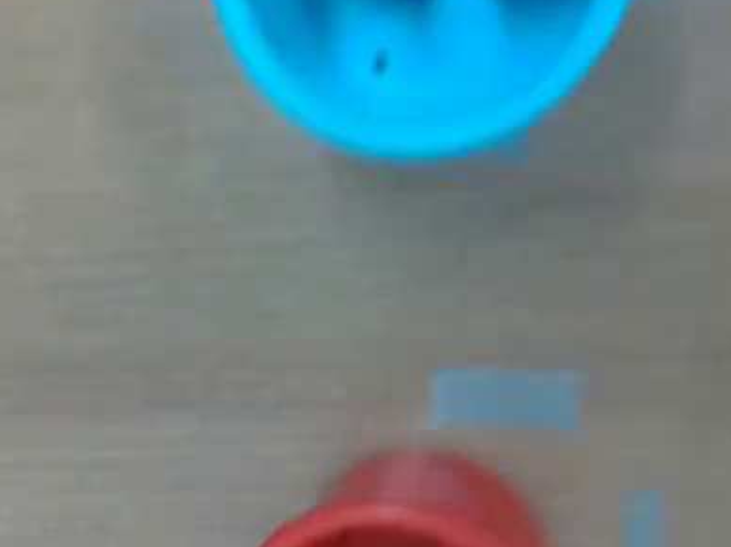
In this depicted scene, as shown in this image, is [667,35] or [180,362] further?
[180,362]

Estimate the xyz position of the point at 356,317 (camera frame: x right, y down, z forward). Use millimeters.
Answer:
(-3, 14, 367)

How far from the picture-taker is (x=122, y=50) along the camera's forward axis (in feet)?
1.189

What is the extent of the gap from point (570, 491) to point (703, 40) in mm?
140

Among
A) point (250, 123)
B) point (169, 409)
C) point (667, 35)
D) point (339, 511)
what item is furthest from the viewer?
point (169, 409)

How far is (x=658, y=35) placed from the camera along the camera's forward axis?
13.17 inches

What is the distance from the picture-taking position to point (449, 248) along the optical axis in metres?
0.357

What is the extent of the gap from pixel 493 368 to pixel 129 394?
0.401 ft

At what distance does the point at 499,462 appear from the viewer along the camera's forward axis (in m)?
0.369

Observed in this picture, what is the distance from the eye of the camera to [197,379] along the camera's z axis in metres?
0.381

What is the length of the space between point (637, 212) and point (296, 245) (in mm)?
103

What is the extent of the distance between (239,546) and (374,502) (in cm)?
10.0

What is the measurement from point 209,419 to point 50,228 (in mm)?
83

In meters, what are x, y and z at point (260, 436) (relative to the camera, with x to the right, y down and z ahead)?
(-0.035, 0.054, 0.382)

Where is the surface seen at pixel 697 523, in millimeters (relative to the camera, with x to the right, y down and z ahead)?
(100, 76, 362)

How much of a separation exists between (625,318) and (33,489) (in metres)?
0.210

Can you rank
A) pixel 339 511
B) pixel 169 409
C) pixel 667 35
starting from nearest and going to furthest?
pixel 339 511
pixel 667 35
pixel 169 409

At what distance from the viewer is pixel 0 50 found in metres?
0.370

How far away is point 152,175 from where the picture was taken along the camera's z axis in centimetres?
36.9

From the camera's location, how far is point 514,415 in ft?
1.197

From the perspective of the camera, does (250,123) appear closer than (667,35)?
No

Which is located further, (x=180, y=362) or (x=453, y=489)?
(x=180, y=362)

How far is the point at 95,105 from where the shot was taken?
0.368 m
